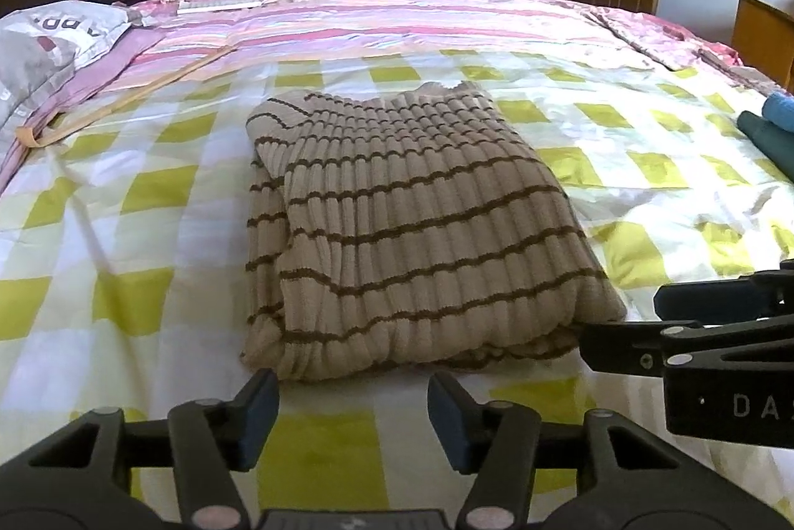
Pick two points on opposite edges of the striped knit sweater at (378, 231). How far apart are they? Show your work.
Actual size ≈ 16.8 cm
Edges: (249, 238), (577, 221)
Size in pixels = √((577 - 249)² + (238 - 221)²) = 328 px
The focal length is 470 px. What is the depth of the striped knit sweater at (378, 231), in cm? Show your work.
Depth = focal length × actual size / size in pixels = 470 × 16.8 / 328 = 24.1 cm
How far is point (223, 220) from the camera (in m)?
0.309
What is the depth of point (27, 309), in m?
0.258
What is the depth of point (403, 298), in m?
0.212
